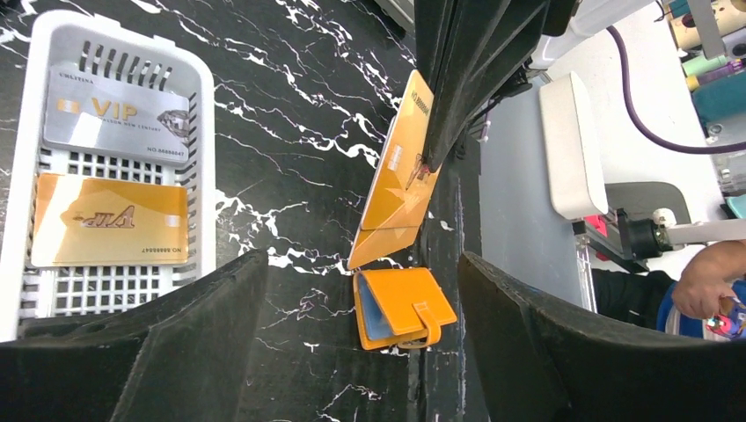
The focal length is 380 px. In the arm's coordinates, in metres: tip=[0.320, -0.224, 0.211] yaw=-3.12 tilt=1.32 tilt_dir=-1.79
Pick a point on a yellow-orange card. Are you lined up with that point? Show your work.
Yellow-orange card: at (107, 221)
Going straight down, the gripper lands at: (359, 259)
Error right in the image ≈ -0.064 m
Error up in the image ≈ 0.044 m
Image right, in the arm's axes = (cos(yaw), sin(yaw)) = (cos(-3.12), sin(-3.12)) = (-1.000, -0.022)
Image up, in the arm's axes = (-sin(yaw), cos(yaw)) = (0.022, -1.000)
Move = error right · image right + error up · image up = -0.064 · (-1.000, -0.022) + 0.044 · (0.022, -1.000) = (0.065, -0.043) m
Target = tip + move = (0.320, -0.224) + (0.065, -0.043) = (0.385, -0.267) m
Length of the move = √(0.065² + (-0.043)²) = 0.078 m
Lined up (within 0.02 m)? 0.078 ≥ 0.02, so no
